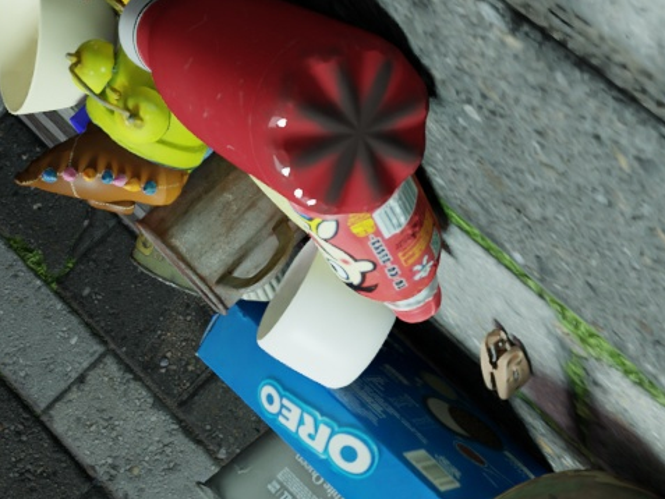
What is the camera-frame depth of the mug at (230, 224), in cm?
89.0
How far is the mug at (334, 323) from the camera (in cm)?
88.5
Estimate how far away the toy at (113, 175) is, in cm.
84.1
